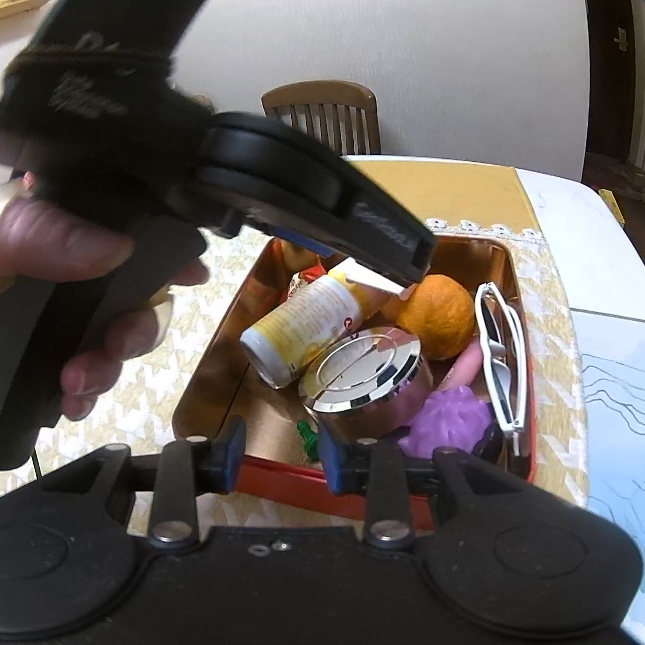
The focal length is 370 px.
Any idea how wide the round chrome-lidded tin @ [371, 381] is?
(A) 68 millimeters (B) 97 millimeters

A

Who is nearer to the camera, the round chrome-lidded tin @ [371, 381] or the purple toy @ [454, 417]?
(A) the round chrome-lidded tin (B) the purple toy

B

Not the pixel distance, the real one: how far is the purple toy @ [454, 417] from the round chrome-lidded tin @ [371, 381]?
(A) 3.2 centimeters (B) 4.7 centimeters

B

